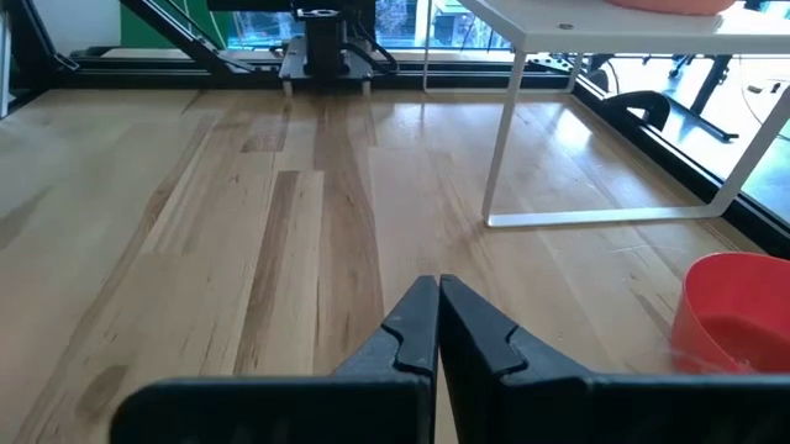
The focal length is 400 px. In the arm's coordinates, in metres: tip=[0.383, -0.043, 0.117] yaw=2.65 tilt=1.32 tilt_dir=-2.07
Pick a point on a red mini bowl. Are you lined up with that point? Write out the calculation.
Red mini bowl: at (731, 327)
Where the gripper would land if it went straight down: below the picture
Gap right in the picture ≈ 0.207 m
Gap up in the picture ≈ 0.094 m
Picture right, in the arm's axes = (cos(yaw), sin(yaw)) = (cos(2.65), sin(2.65)) = (-0.882, 0.472)
Picture up, in the arm's axes = (-sin(yaw), cos(yaw)) = (-0.472, -0.882)
Move = gap right · picture right + gap up · picture up = 0.207 · (-0.882, 0.472) + 0.094 · (-0.472, -0.882) = (-0.227, 0.015) m
Goal = tip + move = (0.383, -0.043) + (-0.227, 0.015) = (0.156, -0.028) m
Length of the move = √((-0.227)² + 0.015²) = 0.227 m
Lined up (within 0.02 m)? 0.227 ≥ 0.02, so no
